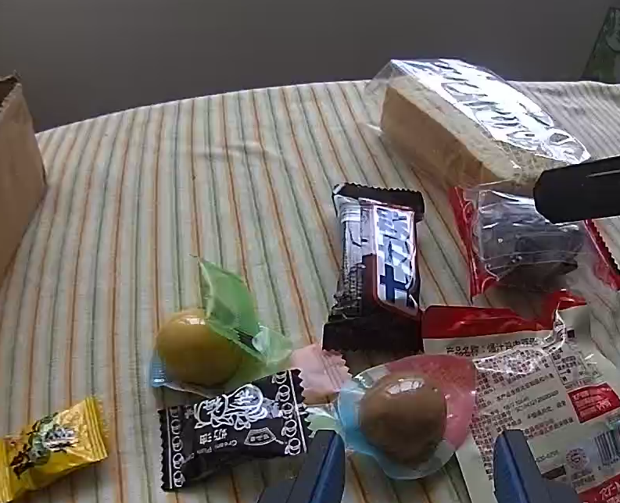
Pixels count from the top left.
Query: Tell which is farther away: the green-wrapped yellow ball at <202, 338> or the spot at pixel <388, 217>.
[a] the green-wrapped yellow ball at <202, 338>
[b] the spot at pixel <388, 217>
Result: b
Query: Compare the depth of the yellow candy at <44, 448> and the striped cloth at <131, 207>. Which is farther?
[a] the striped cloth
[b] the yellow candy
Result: a
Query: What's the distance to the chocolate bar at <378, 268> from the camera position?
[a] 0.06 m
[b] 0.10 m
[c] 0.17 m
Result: c
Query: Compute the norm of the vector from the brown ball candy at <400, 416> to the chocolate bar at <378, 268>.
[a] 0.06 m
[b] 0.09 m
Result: a
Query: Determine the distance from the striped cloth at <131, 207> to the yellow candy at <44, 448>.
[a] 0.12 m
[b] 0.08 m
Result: a
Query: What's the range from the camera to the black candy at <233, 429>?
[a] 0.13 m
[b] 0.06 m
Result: a
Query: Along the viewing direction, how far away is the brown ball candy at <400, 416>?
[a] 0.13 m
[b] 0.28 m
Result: a
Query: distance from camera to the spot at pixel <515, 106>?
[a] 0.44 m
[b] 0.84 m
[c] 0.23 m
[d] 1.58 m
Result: c
